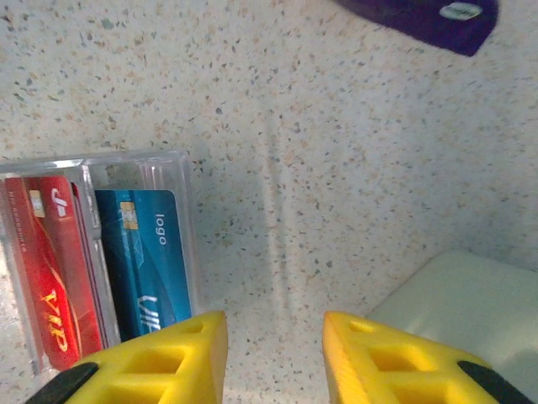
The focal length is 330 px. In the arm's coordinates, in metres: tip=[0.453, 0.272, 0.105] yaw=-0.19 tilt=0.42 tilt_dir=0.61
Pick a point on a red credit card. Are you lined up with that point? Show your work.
Red credit card: at (42, 201)
Spot straight below the gripper: (223, 243)
Gap right in the image ≈ -0.073 m
Gap up in the image ≈ 0.031 m
Image right, in the arm's axes = (cos(yaw), sin(yaw)) = (cos(-0.19), sin(-0.19)) = (0.982, -0.189)
Image up, in the arm's axes = (-sin(yaw), cos(yaw)) = (0.189, 0.982)
Move = gap right * image right + gap up * image up = -0.073 * (0.982, -0.189) + 0.031 * (0.189, 0.982) = (-0.066, 0.044) m
Goal = tip + move = (0.453, 0.272) + (-0.066, 0.044) = (0.387, 0.316) m
Length of the move = sqrt((-0.066)^2 + 0.044^2) = 0.079 m
Lined up (within 0.02 m)? 0.079 >= 0.02, so no
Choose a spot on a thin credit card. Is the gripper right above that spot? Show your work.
Thin credit card: at (139, 219)
Spot straight below the gripper: (223, 243)
Gap right in the image ≈ -0.038 m
Gap up in the image ≈ 0.024 m
Image right, in the arm's axes = (cos(yaw), sin(yaw)) = (cos(-0.19), sin(-0.19)) = (0.982, -0.189)
Image up, in the arm's axes = (-sin(yaw), cos(yaw)) = (0.189, 0.982)
Move = gap right * image right + gap up * image up = -0.038 * (0.982, -0.189) + 0.024 * (0.189, 0.982) = (-0.033, 0.031) m
Goal = tip + move = (0.453, 0.272) + (-0.033, 0.031) = (0.420, 0.303) m
Length of the move = sqrt((-0.033)^2 + 0.031^2) = 0.045 m
Lined up (within 0.02 m)? 0.045 >= 0.02, so no
